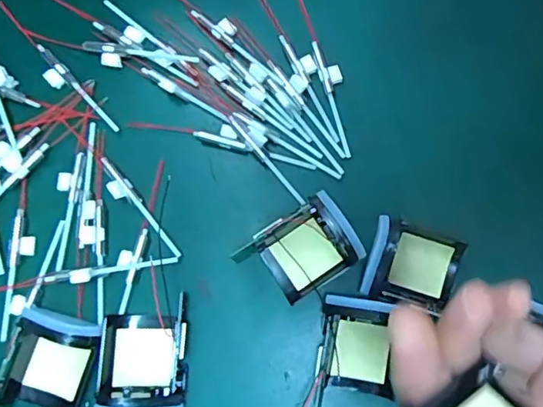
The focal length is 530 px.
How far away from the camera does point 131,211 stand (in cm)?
25.5

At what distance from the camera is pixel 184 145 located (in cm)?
25.9

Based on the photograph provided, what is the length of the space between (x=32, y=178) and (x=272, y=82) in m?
0.122

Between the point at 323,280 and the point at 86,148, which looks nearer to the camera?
the point at 323,280

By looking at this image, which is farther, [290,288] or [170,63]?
[170,63]

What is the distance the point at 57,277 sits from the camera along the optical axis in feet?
0.815

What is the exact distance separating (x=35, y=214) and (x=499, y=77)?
0.232 m

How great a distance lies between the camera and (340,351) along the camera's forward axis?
23.7cm

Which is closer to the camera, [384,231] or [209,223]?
[384,231]

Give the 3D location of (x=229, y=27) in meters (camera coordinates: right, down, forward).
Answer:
(-0.020, -0.087, 0.268)

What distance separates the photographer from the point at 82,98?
0.874 ft

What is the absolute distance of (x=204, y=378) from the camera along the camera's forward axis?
0.797 ft

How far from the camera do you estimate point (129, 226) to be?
10.01 inches

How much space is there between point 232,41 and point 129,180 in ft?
0.276

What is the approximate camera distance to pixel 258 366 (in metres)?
0.241

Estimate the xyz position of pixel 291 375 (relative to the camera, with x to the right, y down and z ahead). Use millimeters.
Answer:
(9, 78, 237)

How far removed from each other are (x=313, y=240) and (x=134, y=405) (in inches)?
4.09

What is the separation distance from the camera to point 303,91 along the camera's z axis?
257 millimetres

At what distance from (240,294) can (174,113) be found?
0.305 feet

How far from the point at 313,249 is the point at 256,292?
0.109 ft

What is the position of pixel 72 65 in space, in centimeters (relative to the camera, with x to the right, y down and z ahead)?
(-9.6, -6.7, 27.0)
